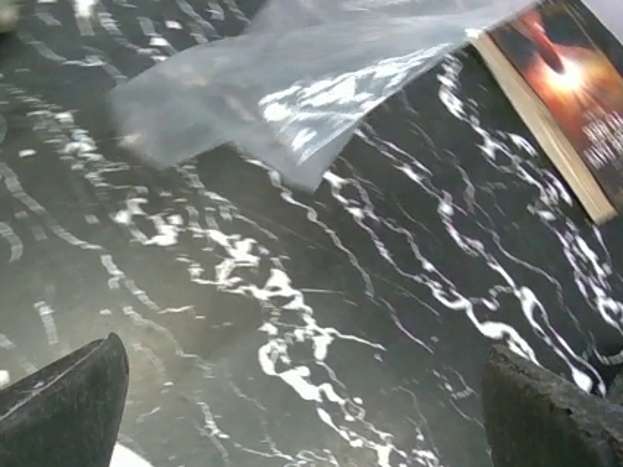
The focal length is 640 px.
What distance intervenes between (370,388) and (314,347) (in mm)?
48

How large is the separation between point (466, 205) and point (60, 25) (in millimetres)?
336

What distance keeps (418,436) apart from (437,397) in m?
0.033

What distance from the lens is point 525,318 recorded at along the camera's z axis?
49.9 centimetres

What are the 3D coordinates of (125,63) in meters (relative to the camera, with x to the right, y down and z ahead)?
(-0.134, -0.122, 0.465)

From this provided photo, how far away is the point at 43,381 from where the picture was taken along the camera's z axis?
11.3cm

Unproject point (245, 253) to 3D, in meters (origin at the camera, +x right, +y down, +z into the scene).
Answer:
(-0.045, 0.015, 0.437)

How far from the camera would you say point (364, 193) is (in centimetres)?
49.2

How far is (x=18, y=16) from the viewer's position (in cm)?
45.0

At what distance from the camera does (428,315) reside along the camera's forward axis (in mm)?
469

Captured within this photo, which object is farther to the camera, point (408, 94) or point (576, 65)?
point (576, 65)

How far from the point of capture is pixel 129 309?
395mm

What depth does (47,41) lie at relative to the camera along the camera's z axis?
451mm

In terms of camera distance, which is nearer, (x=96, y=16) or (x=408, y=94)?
(x=96, y=16)

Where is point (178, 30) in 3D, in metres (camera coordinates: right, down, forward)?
(-0.101, -0.154, 0.493)

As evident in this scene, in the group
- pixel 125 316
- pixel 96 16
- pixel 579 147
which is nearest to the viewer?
pixel 125 316

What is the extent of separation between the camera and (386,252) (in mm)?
478

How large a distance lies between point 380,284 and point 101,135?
221 millimetres

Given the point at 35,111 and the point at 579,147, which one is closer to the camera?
the point at 35,111

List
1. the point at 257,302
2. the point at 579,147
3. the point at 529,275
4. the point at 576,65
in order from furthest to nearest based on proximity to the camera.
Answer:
the point at 576,65, the point at 579,147, the point at 529,275, the point at 257,302

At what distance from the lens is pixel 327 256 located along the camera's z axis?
1.506 feet

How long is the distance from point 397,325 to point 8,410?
378mm
